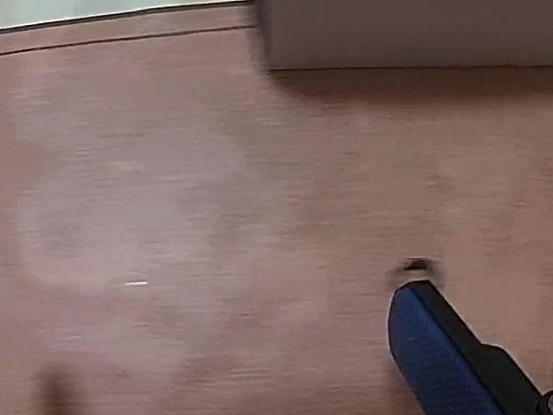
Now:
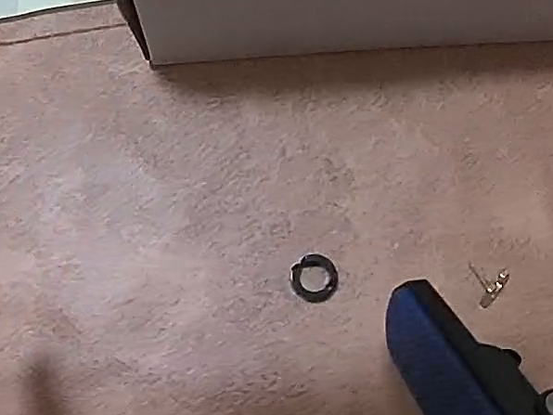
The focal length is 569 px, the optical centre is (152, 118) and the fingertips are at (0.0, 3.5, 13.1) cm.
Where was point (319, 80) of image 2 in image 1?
[421, 92]
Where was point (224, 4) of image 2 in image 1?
[350, 14]
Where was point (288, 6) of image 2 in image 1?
[406, 20]
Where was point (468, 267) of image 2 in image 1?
[551, 273]
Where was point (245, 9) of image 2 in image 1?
[367, 21]
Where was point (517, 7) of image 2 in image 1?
out of view
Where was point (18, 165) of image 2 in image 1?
[129, 161]
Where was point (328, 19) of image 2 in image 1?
[438, 34]
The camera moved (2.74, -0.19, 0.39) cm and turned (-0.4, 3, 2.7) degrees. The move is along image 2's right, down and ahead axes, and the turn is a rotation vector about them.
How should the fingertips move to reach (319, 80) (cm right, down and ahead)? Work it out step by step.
Same point in image 1: (421, 92)
Lens distortion: too large to triangulate
Estimated depth ≈ 17.9 cm
Right of the camera = (x - centre x) × depth / focal length = (319 - 152) × 17.9 / 569 = 5.3 cm
Down from the camera = (y - centre y) × depth / focal length = (80 - 118) × 17.9 / 569 = -1.2 cm
From the fingertips = (right, down, depth) - fingertips = (5.3, -1.2, 17.9) - (0.0, 3.5, 13.1) = (5.3, -4.7, 4.8) cm
Between the fingers? no
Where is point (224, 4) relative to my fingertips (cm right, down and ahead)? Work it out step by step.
Same point in image 1: (350, 14)
Lens distortion: too large to triangulate
Estimated depth ≈ 15.6 cm
Right of the camera = (x - centre x) × depth / focal length = (224 - 152) × 15.6 / 569 = 2.0 cm
Down from the camera = (y - centre y) × depth / focal length = (4 - 118) × 15.6 / 569 = -3.1 cm
From the fingertips = (right, down, depth) - fingertips = (2.0, -3.1, 15.6) - (0.0, 3.5, 13.1) = (2.0, -6.6, 2.5) cm
Between the fingers? no
